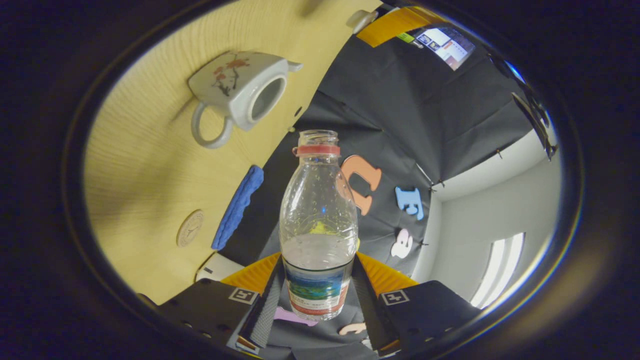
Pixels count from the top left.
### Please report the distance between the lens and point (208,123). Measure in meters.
0.153 meters

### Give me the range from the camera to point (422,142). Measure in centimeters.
107.7 centimeters

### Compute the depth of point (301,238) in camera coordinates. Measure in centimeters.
9.8 centimeters

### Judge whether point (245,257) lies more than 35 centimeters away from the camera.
yes

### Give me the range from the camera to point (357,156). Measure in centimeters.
96.2 centimeters

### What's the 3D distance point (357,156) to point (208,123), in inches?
35.1 inches

